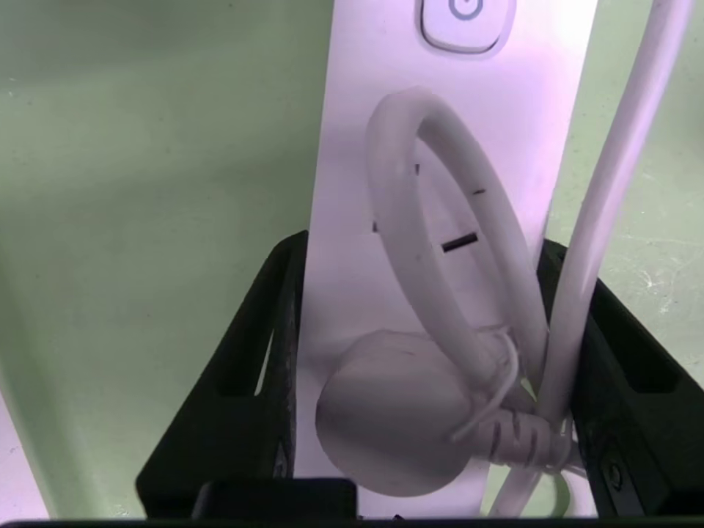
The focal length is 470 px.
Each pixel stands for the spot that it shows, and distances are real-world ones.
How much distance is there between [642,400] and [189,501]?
7.5cm

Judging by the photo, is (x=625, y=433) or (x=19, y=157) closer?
(x=625, y=433)

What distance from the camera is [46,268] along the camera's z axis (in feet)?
0.458

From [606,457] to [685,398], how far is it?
0.018 metres

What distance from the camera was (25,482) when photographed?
0.164 metres

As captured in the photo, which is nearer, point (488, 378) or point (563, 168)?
point (488, 378)

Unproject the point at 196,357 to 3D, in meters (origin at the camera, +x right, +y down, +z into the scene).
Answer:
(-0.046, 0.028, 0.142)

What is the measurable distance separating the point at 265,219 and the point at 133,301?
0.153 ft

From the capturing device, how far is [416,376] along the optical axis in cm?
9.4

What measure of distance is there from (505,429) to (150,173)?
108mm

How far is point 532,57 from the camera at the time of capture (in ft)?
0.320

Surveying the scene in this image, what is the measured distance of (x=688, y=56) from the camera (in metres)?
0.107

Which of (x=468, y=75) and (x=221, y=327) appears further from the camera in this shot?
(x=221, y=327)

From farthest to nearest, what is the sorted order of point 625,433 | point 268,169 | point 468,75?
point 268,169, point 468,75, point 625,433

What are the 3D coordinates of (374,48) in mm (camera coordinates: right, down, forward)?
(5, -47, 102)

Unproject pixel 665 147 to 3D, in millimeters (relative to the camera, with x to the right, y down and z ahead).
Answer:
(78, -29, 113)

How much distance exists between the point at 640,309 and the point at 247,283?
4.29 inches

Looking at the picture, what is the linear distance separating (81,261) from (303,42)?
0.283ft

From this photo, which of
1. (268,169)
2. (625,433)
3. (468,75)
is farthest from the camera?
(268,169)

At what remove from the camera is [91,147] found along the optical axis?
129mm

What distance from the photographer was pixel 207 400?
83mm

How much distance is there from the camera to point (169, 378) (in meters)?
0.145

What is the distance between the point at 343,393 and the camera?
96mm
